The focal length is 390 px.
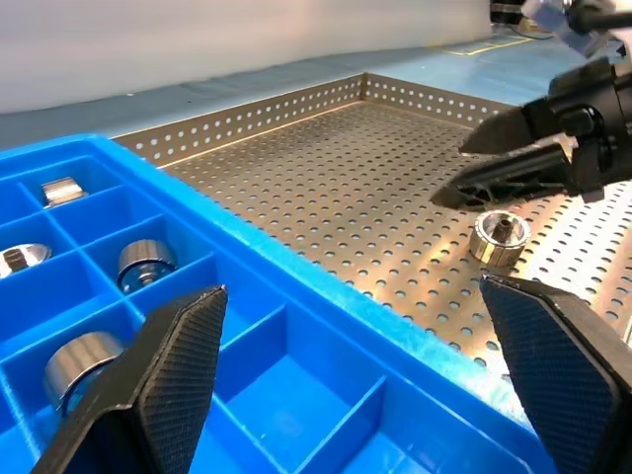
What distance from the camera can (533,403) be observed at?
0.267 ft

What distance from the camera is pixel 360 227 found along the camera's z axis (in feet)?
1.012

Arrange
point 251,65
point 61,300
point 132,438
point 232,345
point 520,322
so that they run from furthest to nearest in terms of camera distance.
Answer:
point 251,65
point 61,300
point 232,345
point 520,322
point 132,438

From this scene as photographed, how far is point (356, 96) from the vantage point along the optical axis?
0.584 metres

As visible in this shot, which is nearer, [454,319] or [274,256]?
[274,256]

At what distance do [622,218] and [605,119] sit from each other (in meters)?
0.176

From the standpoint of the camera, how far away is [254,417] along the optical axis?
6.76 inches

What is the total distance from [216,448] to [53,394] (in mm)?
70

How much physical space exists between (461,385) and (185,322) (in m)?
0.094

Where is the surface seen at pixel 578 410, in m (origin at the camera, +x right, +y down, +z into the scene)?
(0.046, 0.030, 0.067)

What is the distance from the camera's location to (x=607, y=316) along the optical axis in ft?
0.790

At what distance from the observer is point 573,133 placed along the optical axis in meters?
0.213

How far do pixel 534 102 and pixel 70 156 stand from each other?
324mm

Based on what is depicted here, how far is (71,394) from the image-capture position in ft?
0.503

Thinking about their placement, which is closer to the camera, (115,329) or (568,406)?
(568,406)

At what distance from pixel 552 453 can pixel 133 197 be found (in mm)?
261

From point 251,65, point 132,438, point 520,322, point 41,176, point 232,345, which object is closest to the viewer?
point 132,438

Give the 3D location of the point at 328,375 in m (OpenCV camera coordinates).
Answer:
(0.006, 0.063, 0.178)

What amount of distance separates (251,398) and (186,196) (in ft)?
0.381

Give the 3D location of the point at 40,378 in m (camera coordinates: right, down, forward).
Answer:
(-0.121, 0.061, 0.169)

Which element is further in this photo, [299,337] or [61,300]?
[61,300]

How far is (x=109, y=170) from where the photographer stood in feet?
0.900

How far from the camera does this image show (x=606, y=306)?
24.6cm
